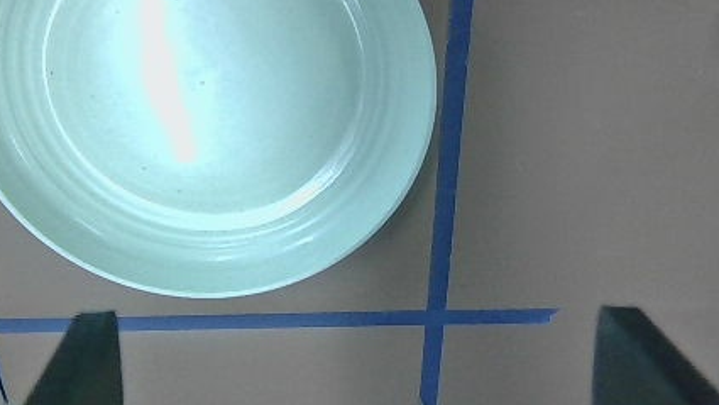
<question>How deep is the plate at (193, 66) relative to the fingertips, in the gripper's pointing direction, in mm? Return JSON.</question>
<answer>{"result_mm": 185}</answer>
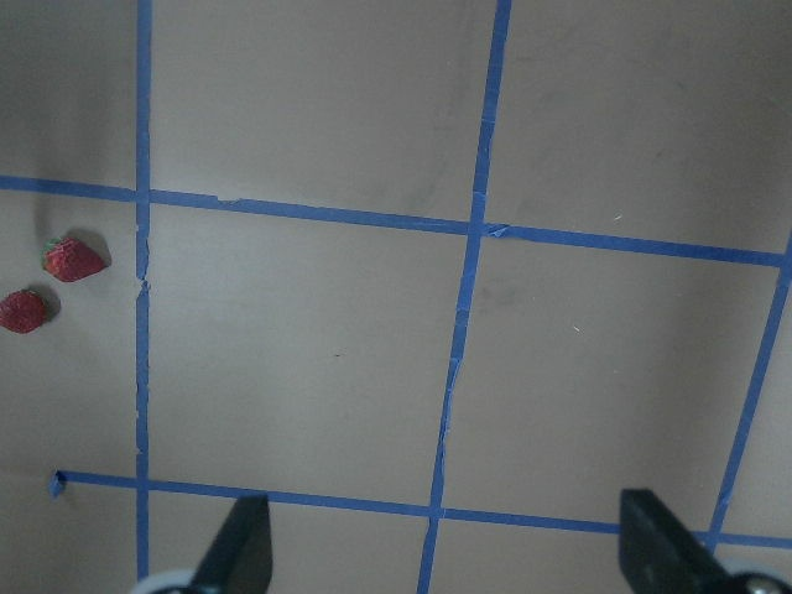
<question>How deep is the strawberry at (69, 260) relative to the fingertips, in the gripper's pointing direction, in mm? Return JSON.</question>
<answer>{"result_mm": 245}</answer>
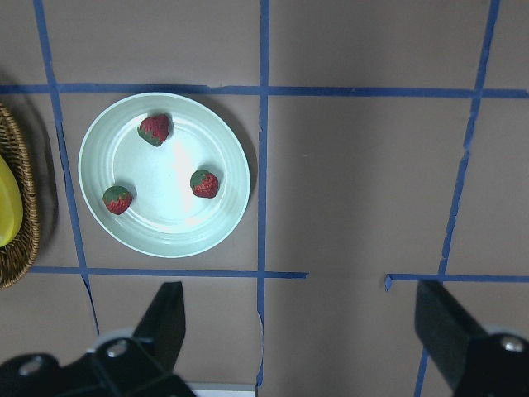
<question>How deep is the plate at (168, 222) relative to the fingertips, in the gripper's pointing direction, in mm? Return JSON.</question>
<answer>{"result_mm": 310}</answer>
